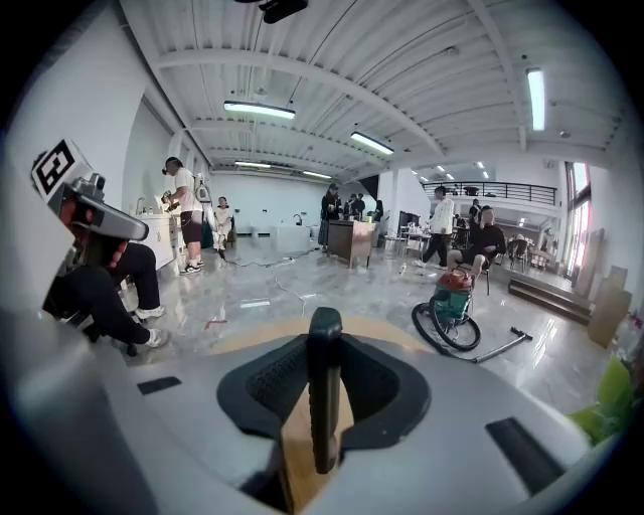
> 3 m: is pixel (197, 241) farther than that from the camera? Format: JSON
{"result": false}
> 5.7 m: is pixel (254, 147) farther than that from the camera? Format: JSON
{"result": false}
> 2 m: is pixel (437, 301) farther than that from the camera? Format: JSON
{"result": false}
